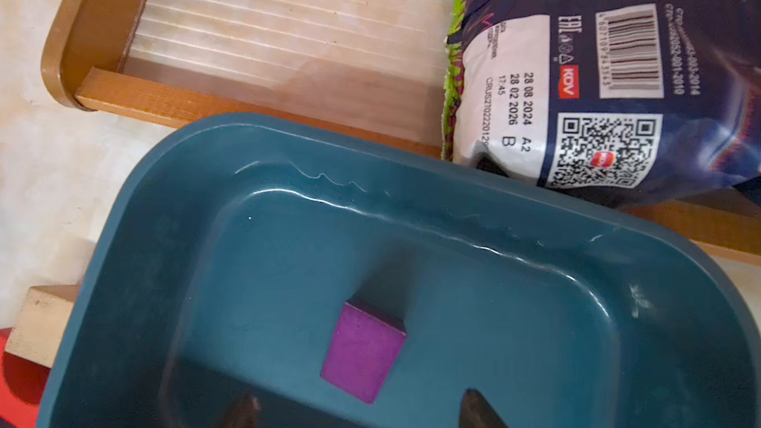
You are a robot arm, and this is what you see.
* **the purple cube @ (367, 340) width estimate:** 28 millimeters
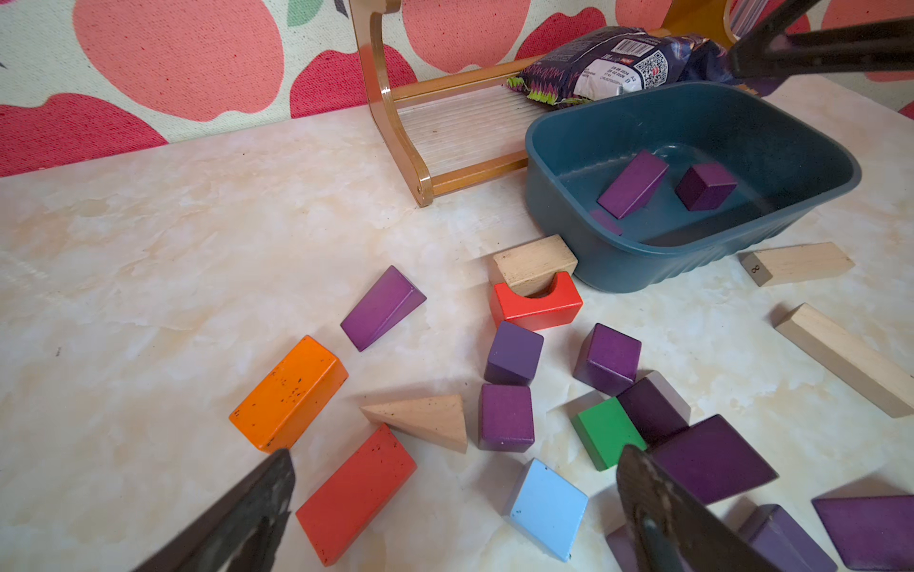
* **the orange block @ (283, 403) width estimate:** 38 millimeters
